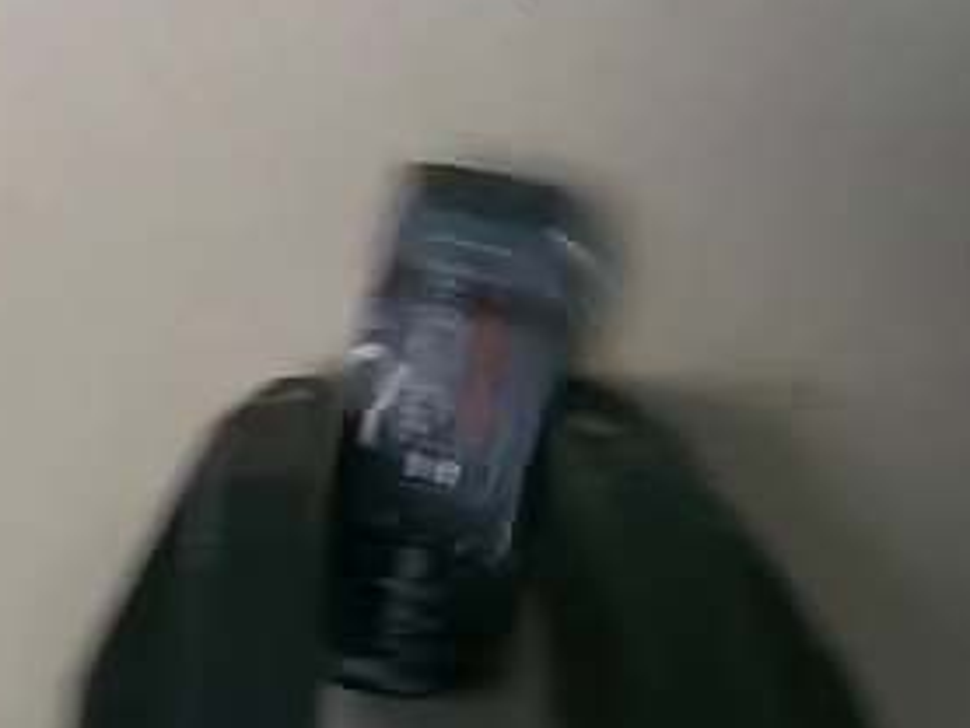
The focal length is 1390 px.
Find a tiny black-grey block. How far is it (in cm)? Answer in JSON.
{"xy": [456, 355], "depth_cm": 11.2}
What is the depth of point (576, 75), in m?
0.127
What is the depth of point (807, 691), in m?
0.086
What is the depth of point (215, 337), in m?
0.130
